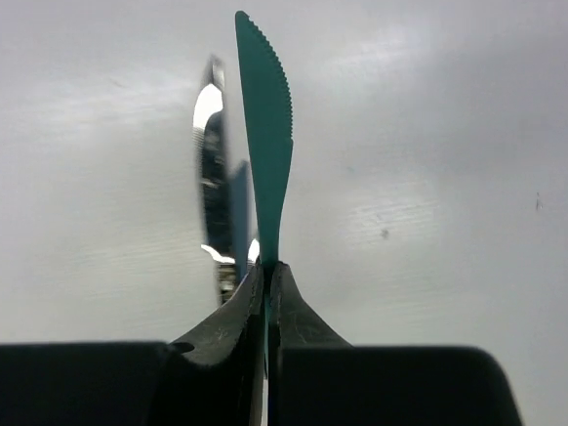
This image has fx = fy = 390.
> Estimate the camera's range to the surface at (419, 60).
19.1 centimetres from the camera.
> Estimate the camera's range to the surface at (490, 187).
21.5 centimetres from the camera.
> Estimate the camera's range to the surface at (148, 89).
19.3 centimetres from the camera.
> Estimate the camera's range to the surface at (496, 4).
18.4 centimetres from the camera.
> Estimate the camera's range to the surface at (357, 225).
22.1 centimetres from the camera.
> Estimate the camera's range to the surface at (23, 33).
18.2 centimetres from the camera.
